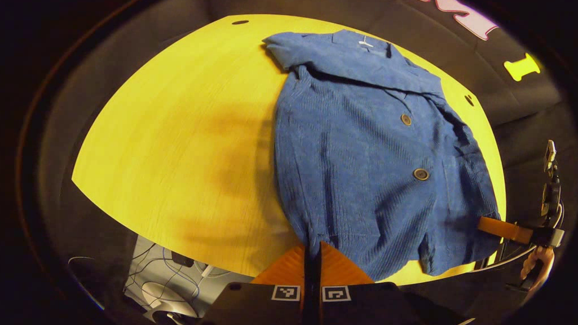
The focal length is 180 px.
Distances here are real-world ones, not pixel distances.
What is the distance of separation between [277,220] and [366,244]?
0.300ft

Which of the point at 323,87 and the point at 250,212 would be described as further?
the point at 323,87

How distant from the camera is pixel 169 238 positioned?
6.02 inches

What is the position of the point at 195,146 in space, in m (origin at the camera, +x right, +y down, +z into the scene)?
(-0.112, -0.024, 0.195)

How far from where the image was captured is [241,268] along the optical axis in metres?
0.147

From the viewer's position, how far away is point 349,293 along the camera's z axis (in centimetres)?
5.7

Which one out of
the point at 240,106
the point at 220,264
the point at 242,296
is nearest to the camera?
the point at 242,296

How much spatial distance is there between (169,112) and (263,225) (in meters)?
0.226

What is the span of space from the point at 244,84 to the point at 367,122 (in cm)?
18.2

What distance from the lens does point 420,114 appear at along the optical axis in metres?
0.253

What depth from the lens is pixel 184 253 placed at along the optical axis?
0.488 ft

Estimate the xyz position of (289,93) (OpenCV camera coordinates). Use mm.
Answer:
(-2, -103, 222)

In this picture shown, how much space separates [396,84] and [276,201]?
11.99 inches

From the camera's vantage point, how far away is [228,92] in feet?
0.751

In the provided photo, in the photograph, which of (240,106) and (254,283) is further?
(240,106)

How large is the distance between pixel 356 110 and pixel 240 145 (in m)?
0.156

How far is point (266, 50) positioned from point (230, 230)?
13.09 inches

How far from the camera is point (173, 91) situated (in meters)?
0.234

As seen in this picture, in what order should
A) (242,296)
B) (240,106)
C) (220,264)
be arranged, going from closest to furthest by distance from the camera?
1. (242,296)
2. (220,264)
3. (240,106)

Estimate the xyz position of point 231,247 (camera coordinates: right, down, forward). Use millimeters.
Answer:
(-60, 93, 155)

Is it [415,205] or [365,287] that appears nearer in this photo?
[365,287]

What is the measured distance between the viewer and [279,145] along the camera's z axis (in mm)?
184

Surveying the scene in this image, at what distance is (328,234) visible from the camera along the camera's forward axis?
14.5 cm
